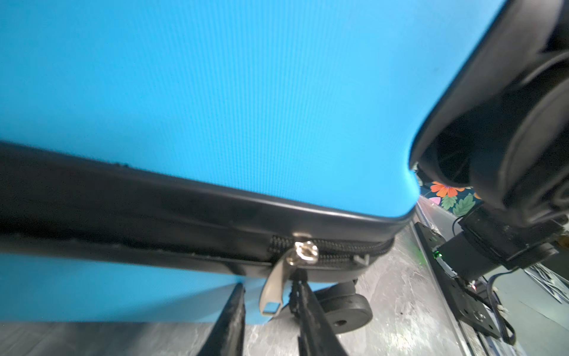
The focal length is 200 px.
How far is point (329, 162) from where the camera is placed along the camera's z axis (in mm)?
63

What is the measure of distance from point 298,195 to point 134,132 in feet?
0.168

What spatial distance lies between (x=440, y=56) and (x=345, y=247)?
0.068 metres

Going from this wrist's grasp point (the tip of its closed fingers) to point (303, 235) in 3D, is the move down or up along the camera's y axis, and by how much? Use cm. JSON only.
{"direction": "up", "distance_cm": 3.0}

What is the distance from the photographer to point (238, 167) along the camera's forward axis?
0.198 feet

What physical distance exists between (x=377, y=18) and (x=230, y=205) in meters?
0.060

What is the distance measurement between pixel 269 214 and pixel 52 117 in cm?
6.2

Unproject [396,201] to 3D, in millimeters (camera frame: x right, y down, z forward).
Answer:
(49, 8, 78)

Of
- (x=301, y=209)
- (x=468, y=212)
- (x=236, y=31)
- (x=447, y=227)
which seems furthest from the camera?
(x=447, y=227)

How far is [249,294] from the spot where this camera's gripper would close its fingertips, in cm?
1.7

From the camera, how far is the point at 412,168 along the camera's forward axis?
72mm

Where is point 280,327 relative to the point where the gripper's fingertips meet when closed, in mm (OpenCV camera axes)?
(7, 72, 82)

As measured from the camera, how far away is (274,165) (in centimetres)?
6.1

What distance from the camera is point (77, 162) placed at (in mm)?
52

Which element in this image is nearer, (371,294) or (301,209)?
(301,209)

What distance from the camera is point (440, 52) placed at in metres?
0.048

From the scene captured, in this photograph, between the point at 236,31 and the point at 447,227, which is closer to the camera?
the point at 236,31

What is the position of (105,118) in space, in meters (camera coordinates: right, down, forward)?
(-0.042, -0.014, 0.049)

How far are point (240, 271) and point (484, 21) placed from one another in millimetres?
104

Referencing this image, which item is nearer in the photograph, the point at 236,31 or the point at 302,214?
the point at 236,31

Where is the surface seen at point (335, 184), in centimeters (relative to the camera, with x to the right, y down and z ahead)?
(2.1, 0.2, 6.8)

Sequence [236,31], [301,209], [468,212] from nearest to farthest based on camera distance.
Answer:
[236,31]
[301,209]
[468,212]

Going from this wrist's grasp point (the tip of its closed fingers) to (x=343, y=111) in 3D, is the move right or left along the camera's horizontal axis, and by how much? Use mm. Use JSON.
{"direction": "right", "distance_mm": 20}

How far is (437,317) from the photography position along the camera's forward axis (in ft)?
0.898

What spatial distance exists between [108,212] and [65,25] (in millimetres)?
45

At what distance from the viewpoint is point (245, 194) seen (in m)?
0.065

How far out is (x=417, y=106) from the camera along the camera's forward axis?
56mm
